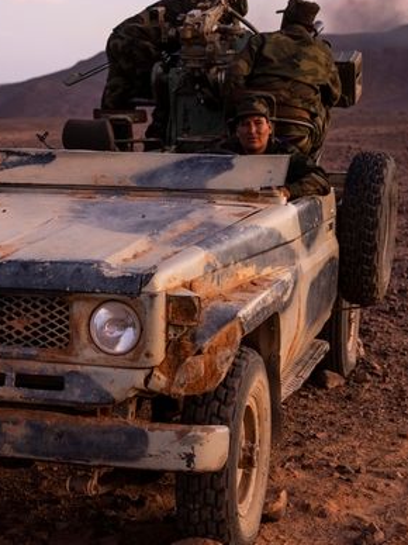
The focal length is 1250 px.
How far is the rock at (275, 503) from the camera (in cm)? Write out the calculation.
Opposite edges: (282, 488), (269, 522)
Physical span ~ 15.1 cm
Span in the image = sqrt((282 - 269)**2 + (522 - 488)**2) = 36 px
Distance from the camera = focal length * physical span / span in the image = 1250 * 15.1 / 36 = 524.3 cm
